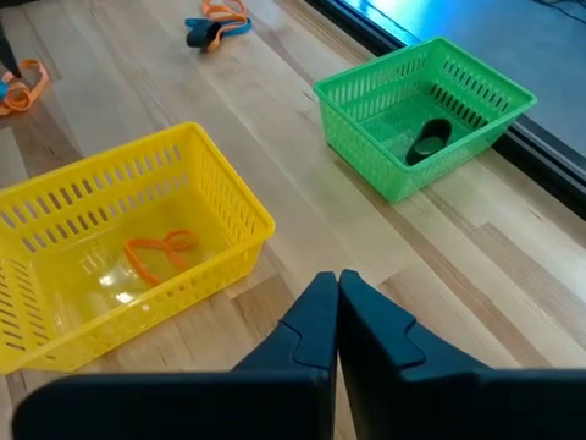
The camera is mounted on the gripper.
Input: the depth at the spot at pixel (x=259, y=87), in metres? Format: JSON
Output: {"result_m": 0.401}
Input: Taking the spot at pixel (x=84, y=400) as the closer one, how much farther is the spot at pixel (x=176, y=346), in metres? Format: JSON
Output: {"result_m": 0.211}
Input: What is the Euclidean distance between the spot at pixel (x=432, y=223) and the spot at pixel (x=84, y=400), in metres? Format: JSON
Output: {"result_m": 0.302}
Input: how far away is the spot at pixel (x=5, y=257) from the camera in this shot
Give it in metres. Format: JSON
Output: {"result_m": 0.246}
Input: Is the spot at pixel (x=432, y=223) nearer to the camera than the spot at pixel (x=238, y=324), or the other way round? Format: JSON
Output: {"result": "spot at pixel (x=238, y=324)"}
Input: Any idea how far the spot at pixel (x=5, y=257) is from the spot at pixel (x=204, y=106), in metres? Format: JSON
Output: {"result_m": 0.208}
